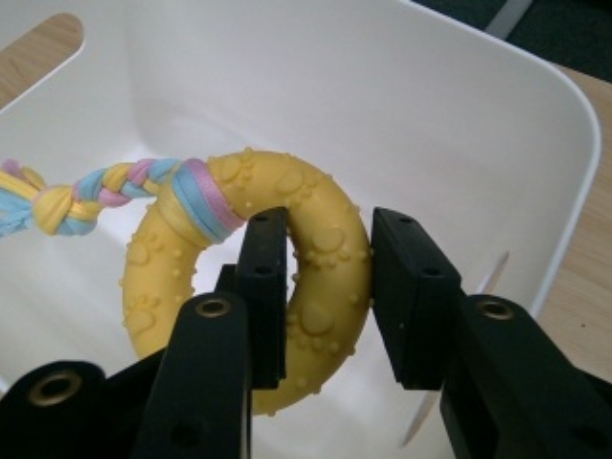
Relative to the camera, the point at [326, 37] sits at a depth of 203 millimeters.
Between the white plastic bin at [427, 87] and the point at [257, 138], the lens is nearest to the white plastic bin at [427, 87].
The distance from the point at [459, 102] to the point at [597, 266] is 174 millimeters.
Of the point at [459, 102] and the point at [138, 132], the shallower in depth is the point at [459, 102].
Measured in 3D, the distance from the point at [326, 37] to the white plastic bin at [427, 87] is 56 millimeters.
